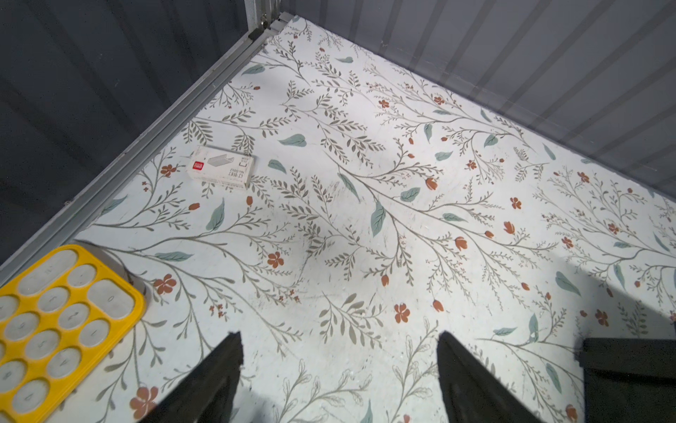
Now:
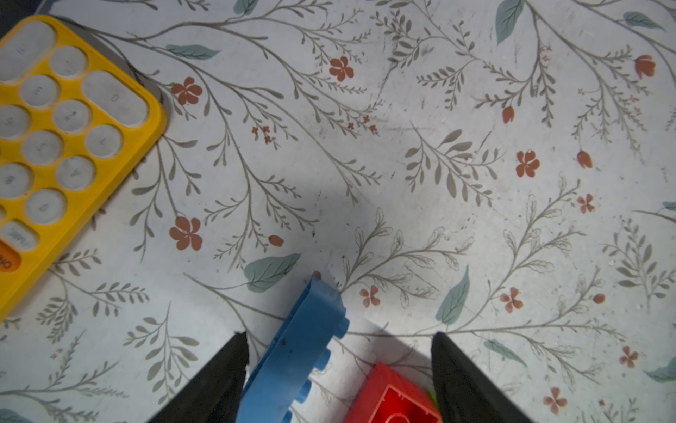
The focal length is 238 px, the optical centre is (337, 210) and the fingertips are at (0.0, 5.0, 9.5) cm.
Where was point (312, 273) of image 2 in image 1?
out of view
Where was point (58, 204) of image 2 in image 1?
[42, 392]
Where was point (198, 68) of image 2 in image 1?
[175, 267]
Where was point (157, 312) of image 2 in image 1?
out of view
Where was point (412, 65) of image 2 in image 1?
[321, 253]
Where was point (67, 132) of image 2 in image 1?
[66, 329]
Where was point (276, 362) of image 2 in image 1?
out of view
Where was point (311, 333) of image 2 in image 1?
out of view
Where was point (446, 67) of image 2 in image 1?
[343, 253]
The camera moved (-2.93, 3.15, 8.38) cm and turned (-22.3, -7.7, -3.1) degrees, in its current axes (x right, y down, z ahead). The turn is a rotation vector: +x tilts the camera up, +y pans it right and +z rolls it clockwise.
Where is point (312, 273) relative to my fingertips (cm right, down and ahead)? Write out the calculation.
Match in image 1: out of view, so can't triangulate
Depth ≈ 13.7 cm
Right of the camera ≈ -1.5 cm
Down from the camera ≈ 3.4 cm
Offset = (right, down, depth) - fingertips = (-1.5, 3.4, 13.7) - (0.0, 5.0, 9.5) = (-1.5, -1.6, 4.2) cm
Would the fingertips close on that exact spot? no
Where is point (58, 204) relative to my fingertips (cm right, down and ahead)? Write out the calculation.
Match in image 1: (42, 392)
Lens distortion: small
Corrected for the turn = (42, 392) rotated by (22.3, 7.7, 3.1) degrees = (143, 251)
Disparity in x = 143 - 58 = 85 px
Pixels from centre = 143 - 337 = -194 px
Depth = (focal length * move right - pixels from centre * move ahead) / disparity = (238 * (-2.93) - (-194) * 8.38) / 85 = (-697.34 - (-1625.72)) / 85 = 928.38 / 85 = 10.9 cm
Right of the camera = (x - centre x) * depth / focal length = (58 - 337) * 10.9 / 238 = -12.8 cm
Down from the camera = (y - centre y) * depth / focal length = (204 - 210) * 10.9 / 238 = -0.3 cm
Offset = (right, down, depth) - fingertips = (-12.8, -0.3, 10.9) - (0.0, 5.0, 9.5) = (-12.8, -5.3, 1.4) cm
Would the fingertips close on that exact spot? no
